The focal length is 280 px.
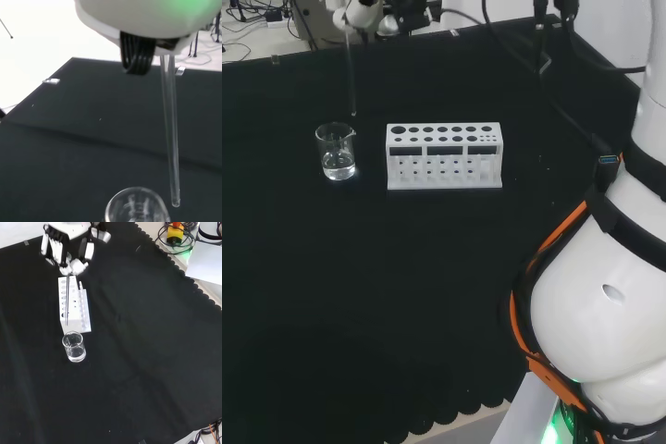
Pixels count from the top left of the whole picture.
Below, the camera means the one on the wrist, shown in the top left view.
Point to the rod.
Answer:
(170, 134)

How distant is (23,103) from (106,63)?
275 mm

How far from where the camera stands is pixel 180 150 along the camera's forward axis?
1.712ft

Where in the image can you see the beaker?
(136,207)

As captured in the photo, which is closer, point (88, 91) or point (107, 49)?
point (88, 91)

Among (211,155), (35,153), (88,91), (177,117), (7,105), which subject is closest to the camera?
(211,155)

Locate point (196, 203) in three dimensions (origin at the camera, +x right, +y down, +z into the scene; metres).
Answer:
(0.131, 0.141, 0.431)

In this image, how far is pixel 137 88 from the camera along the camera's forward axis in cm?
70.9

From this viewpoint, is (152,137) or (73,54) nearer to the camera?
(152,137)

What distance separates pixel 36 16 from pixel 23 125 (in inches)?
127.39

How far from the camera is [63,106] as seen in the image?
67.8 centimetres

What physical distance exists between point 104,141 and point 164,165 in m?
0.132

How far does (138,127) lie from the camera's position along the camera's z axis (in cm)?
58.9

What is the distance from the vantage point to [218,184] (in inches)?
17.89

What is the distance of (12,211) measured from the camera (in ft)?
1.493

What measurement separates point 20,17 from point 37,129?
10.986 feet

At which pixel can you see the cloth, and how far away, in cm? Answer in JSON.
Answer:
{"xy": [63, 153], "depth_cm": 54.8}

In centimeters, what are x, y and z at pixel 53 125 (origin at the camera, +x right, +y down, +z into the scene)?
(-12.5, 3.2, 62.2)

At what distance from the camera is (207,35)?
2.690 metres

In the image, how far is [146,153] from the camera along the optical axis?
20.70 inches
